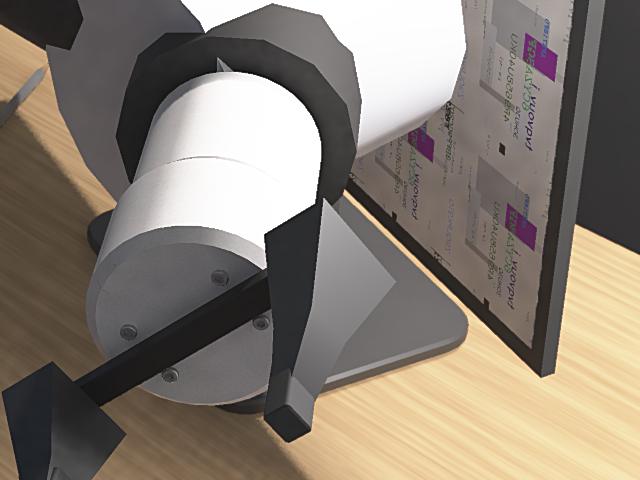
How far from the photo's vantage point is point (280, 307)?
0.423 meters

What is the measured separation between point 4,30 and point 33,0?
0.723 m

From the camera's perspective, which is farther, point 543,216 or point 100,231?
point 100,231

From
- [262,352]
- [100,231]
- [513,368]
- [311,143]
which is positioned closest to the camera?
[262,352]

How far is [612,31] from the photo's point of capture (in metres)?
1.345

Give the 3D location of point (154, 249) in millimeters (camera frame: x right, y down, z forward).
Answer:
(-46, 3, 456)

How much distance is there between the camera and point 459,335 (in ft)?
3.146

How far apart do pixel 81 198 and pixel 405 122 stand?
507 mm

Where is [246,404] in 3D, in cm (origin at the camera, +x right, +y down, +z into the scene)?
(-4.0, 9.0, 90.2)

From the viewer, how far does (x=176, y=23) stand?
545mm

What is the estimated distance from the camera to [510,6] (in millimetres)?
693

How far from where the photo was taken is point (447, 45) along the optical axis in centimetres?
60.9

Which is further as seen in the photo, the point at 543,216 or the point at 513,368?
the point at 513,368

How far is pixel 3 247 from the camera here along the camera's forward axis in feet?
3.406

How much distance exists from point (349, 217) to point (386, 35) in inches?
18.86

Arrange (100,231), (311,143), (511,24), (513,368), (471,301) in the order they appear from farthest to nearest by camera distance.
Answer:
1. (100,231)
2. (513,368)
3. (471,301)
4. (511,24)
5. (311,143)

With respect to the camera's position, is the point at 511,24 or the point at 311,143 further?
the point at 511,24

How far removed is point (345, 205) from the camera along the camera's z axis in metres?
1.072

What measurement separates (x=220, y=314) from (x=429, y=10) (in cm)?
18.7

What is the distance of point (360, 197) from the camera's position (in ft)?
2.836

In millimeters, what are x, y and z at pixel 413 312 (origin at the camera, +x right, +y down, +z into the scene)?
(56, 43, 975)

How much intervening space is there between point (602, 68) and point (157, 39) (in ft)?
2.839

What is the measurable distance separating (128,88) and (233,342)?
0.115 meters
